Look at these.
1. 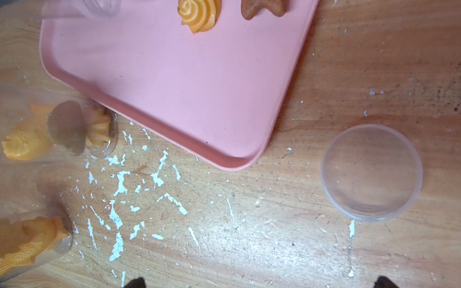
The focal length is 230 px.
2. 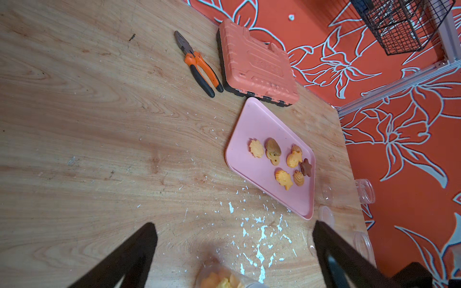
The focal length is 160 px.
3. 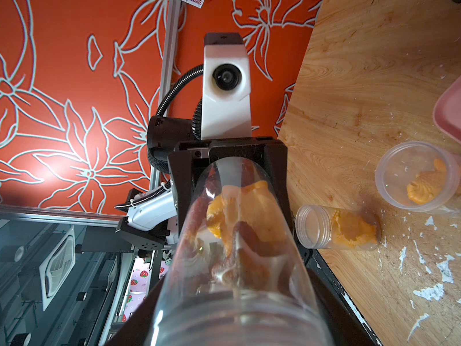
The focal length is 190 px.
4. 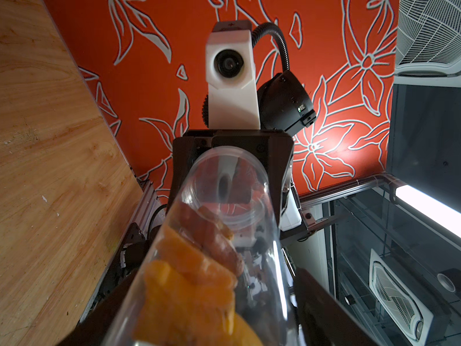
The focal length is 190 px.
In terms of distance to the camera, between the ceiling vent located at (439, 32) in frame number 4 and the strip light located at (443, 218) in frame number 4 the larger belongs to the ceiling vent.
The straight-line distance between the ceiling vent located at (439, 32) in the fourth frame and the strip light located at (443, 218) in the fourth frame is 161.6 centimeters.
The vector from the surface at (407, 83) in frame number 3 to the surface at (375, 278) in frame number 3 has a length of 30.5 centimeters.
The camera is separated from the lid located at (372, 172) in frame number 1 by 15.6 centimeters.
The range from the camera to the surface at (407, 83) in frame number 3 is 30.1 centimeters.
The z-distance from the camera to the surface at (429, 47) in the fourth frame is 154.2 centimeters.
